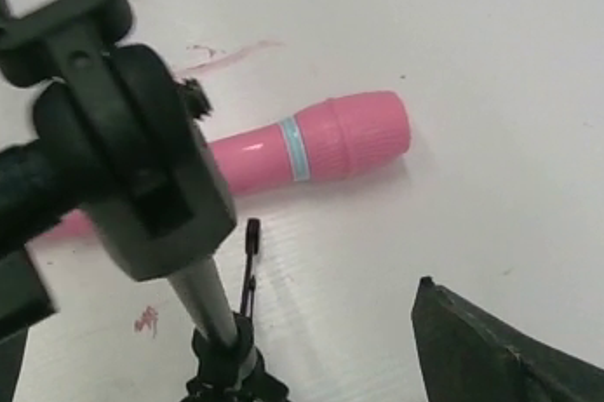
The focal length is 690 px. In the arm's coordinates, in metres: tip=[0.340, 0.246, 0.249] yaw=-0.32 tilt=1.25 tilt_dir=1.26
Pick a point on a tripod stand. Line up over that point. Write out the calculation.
Tripod stand: at (232, 381)
Spot straight below the gripper: (218, 302)
Offset right in the image ≈ 0.000 m
Offset up in the image ≈ -0.007 m
Image right, in the arm's axes = (cos(yaw), sin(yaw)) = (cos(-0.32), sin(-0.32)) = (0.949, -0.315)
Image up, in the arm's axes = (-sin(yaw), cos(yaw)) = (0.315, 0.949)
Move = offset right × image right + offset up × image up = 0.000 × (0.949, -0.315) + (-0.007) × (0.315, 0.949) = (-0.002, -0.007) m
Goal = tip + move = (0.340, 0.246) + (-0.002, -0.007) = (0.338, 0.239) m
Distance to move = √((-0.002)² + (-0.007)²) = 0.007 m
Lined up before the move (within 0.02 m)? 0.007 < 0.02, so yes
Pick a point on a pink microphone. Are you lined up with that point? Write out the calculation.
Pink microphone: at (340, 138)
Spot straight below the gripper: (218, 302)
Offset right in the image ≈ 0.055 m
Offset up in the image ≈ 0.137 m
Image right, in the arm's axes = (cos(yaw), sin(yaw)) = (cos(-0.32), sin(-0.32)) = (0.949, -0.315)
Image up, in the arm's axes = (-sin(yaw), cos(yaw)) = (0.315, 0.949)
Move = offset right × image right + offset up × image up = 0.055 × (0.949, -0.315) + 0.137 × (0.315, 0.949) = (0.095, 0.113) m
Goal = tip + move = (0.340, 0.246) + (0.095, 0.113) = (0.435, 0.359) m
Distance to move = √(0.095² + 0.113²) = 0.148 m
Lined up (within 0.02 m)? 0.148 ≥ 0.02, so no
